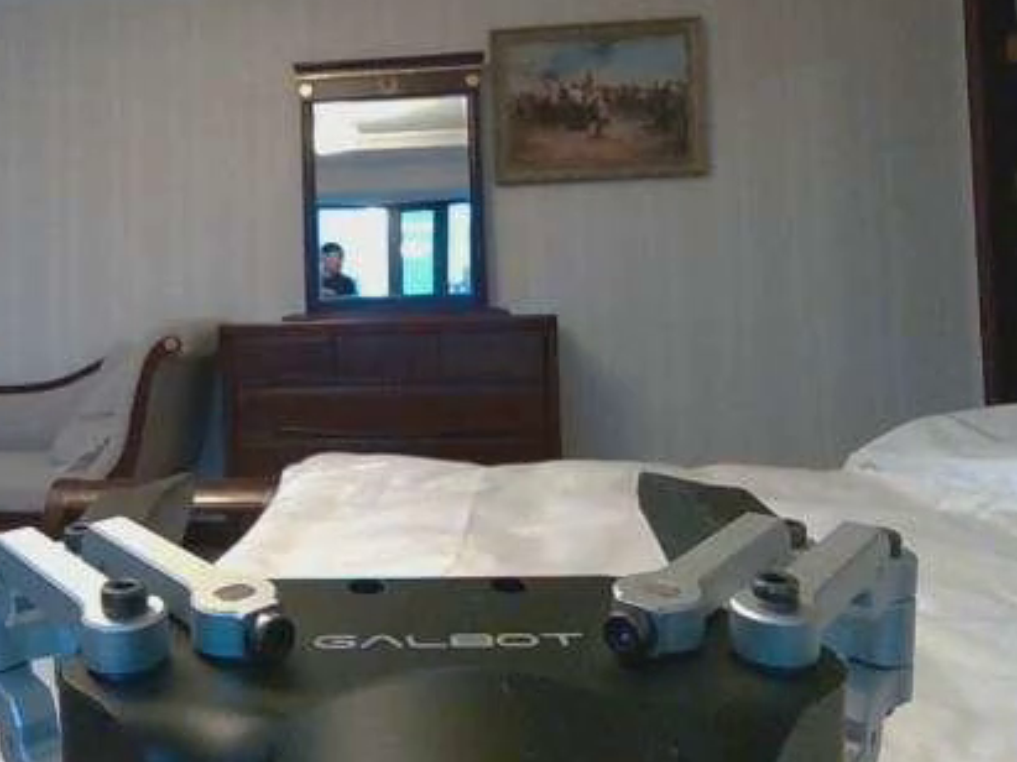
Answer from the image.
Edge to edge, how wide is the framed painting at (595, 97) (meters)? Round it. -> 0.8 meters
